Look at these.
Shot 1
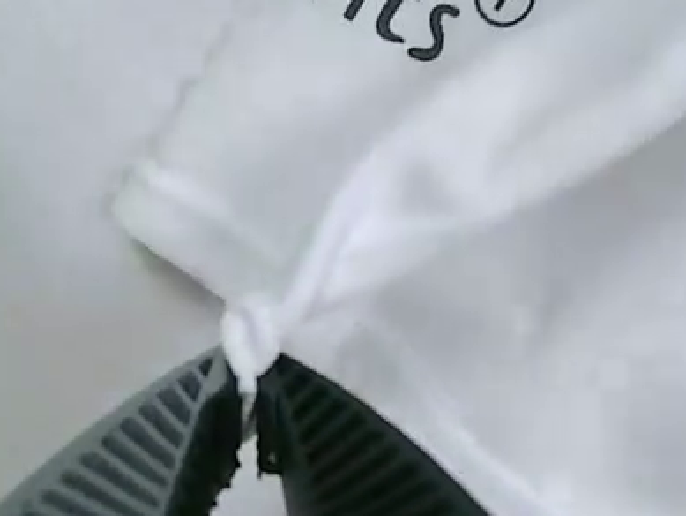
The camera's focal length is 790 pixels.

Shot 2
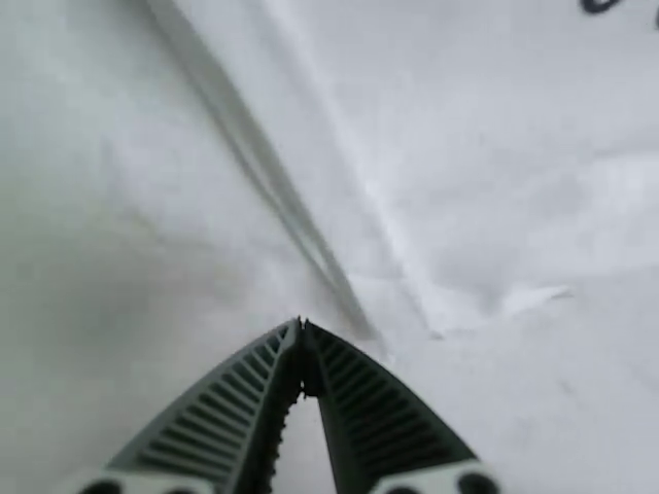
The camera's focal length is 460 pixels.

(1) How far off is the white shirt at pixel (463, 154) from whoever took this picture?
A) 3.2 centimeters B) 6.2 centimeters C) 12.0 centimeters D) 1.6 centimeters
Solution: C
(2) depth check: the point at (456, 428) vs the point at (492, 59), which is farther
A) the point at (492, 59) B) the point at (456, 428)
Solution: B
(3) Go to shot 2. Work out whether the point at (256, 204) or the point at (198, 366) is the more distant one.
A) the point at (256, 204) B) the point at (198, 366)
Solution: B
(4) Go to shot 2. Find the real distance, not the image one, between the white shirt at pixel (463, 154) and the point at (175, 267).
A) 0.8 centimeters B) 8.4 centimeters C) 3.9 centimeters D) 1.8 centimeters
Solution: B
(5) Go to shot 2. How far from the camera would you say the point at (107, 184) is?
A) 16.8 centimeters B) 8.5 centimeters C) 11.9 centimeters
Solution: C
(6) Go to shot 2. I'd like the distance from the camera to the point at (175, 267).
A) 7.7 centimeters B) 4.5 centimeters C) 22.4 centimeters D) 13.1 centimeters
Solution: D
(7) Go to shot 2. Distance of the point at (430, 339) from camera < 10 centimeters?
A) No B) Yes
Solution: A
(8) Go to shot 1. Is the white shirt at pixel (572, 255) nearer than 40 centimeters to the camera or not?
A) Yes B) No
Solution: A
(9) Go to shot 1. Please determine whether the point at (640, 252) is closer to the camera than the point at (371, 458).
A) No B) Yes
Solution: A
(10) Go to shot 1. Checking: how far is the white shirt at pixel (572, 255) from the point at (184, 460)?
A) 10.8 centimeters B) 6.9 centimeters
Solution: A
